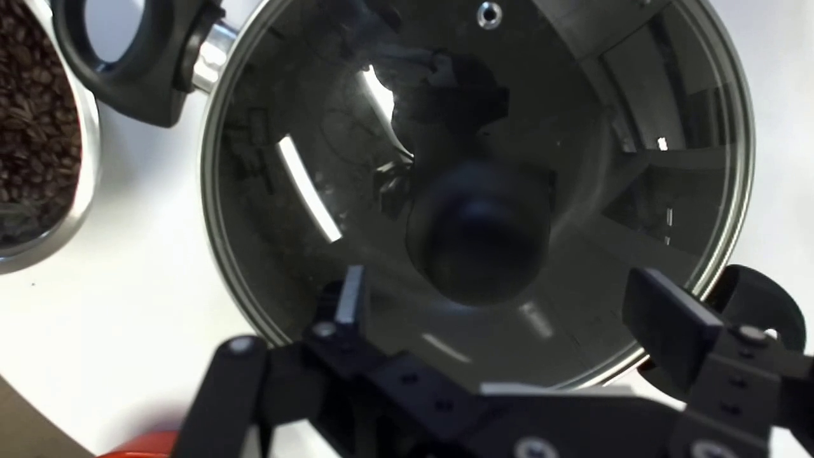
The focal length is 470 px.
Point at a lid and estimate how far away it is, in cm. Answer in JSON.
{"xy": [498, 196], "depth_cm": 17.0}
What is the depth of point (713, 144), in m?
0.21
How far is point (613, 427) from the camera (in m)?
0.09
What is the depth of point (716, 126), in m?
0.21
